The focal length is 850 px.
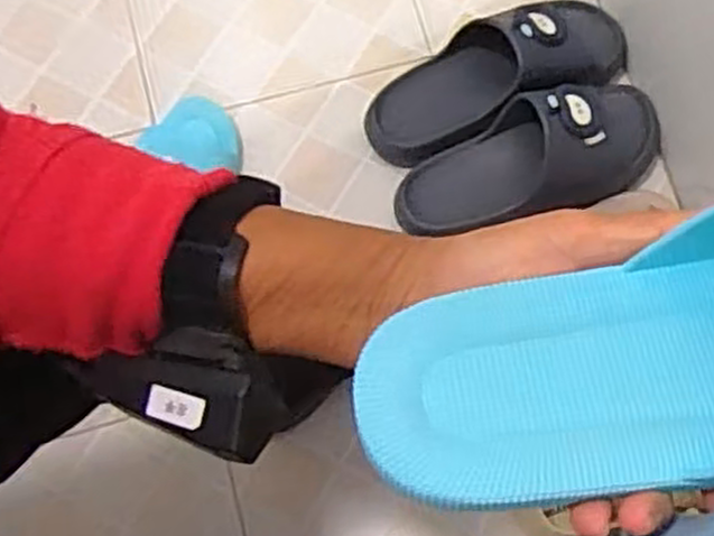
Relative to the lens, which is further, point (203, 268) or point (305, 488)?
point (305, 488)

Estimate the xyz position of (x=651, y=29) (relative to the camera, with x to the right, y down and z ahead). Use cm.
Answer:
(33.1, -26.7, 93.8)

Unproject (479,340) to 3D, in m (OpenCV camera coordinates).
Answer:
(0.041, 0.025, 0.282)

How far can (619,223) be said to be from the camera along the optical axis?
0.291 metres

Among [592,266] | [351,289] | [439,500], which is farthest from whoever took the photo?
[351,289]

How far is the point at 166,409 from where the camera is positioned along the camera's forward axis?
0.340m

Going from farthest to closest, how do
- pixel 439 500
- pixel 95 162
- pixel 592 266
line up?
pixel 95 162
pixel 592 266
pixel 439 500

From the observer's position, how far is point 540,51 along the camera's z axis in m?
0.861

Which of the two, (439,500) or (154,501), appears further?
(154,501)

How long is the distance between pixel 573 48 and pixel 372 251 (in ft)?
2.035

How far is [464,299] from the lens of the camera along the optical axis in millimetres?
289

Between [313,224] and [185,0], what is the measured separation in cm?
80.8

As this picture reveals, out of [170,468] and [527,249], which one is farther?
[170,468]

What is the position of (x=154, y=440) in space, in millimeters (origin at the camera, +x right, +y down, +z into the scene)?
(-191, 169, 853)

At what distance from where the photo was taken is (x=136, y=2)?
3.608 feet

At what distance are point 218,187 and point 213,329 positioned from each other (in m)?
0.055

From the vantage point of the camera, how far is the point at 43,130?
0.368m

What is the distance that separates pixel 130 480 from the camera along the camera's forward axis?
2.772ft

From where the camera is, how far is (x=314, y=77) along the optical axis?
98.6cm

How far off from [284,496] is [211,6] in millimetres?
580

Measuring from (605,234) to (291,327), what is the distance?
0.406 feet

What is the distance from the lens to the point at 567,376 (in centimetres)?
27.4

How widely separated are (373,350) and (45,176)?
15.0 cm
